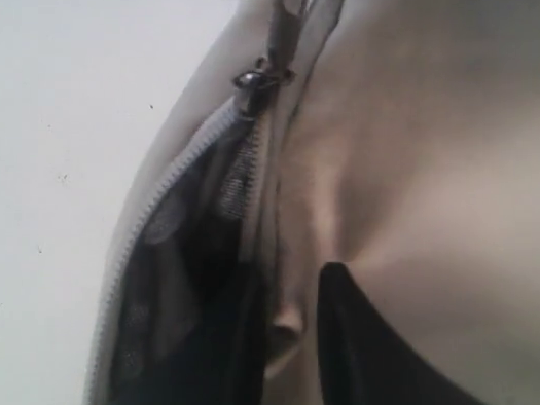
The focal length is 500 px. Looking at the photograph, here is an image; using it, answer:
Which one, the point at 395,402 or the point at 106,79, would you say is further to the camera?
the point at 106,79

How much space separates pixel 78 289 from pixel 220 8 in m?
0.197

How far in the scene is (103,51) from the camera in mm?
354

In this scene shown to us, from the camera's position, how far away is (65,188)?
0.340 m

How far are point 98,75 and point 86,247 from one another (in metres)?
0.119

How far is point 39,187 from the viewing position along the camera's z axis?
34.9 cm

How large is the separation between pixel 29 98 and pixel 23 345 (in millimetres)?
172

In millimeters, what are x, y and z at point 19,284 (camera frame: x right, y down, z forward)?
(-160, 52, 335)

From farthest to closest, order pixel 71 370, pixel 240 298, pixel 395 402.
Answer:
pixel 71 370 → pixel 240 298 → pixel 395 402

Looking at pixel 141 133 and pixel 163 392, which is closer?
pixel 163 392

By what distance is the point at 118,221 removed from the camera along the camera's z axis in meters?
0.315

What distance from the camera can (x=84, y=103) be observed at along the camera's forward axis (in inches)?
13.78

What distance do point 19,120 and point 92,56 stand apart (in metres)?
0.073

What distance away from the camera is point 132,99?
33.6cm

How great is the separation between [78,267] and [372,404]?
0.937ft

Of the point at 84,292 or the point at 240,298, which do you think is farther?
the point at 84,292

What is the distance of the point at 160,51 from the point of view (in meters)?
0.335

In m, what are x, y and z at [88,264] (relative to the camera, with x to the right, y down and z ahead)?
(-0.111, 0.038, 0.319)

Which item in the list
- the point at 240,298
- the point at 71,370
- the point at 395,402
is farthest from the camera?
the point at 71,370

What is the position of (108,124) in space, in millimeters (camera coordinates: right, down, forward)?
(-107, -52, 339)

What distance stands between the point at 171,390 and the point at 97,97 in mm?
310

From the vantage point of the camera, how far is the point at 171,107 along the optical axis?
320 millimetres

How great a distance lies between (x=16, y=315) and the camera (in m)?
0.330
